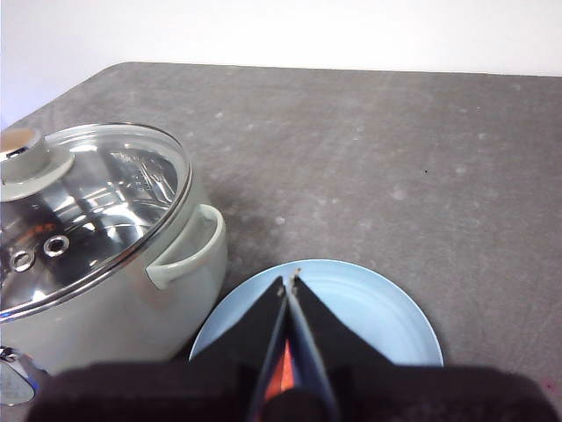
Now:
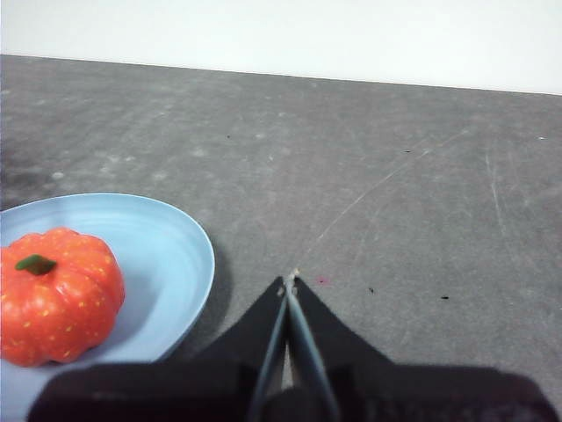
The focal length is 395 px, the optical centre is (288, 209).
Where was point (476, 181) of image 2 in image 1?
out of view
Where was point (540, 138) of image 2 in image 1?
out of view
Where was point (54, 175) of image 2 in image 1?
[276, 220]
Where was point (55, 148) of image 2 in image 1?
[272, 185]
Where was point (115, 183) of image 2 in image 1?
[328, 232]
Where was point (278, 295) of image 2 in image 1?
on the gripper
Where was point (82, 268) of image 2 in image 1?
hidden
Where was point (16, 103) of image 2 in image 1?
[230, 129]
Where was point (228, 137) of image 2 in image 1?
[426, 173]
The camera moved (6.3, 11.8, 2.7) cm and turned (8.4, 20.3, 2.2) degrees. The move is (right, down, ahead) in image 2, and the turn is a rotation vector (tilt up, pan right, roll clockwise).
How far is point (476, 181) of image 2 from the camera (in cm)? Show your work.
Same point in image 1: out of view, so can't triangulate
Depth ≈ 42.8 cm
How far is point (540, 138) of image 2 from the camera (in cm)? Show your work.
Same point in image 1: out of view, so can't triangulate
Depth ≈ 53.0 cm
